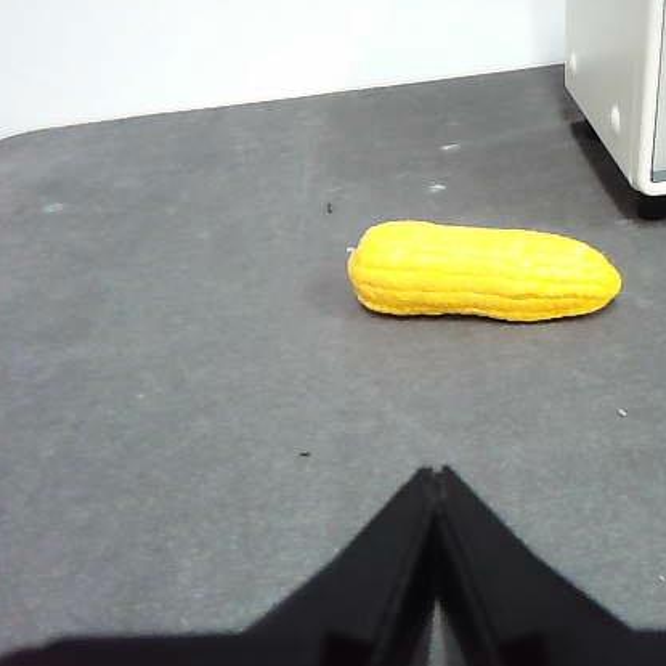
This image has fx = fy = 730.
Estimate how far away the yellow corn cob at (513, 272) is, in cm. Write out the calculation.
Physical span: about 13.5 cm
Edges: (348, 265), (619, 277)
Span in the image = sqrt((619 - 348)^2 + (277 - 265)^2) = 271 px
Distance = focal length * physical span / span in the image = 730 * 13.5 / 271 = 36.4 cm
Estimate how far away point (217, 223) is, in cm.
49.9
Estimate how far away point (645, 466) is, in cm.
27.9
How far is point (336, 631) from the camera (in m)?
0.077
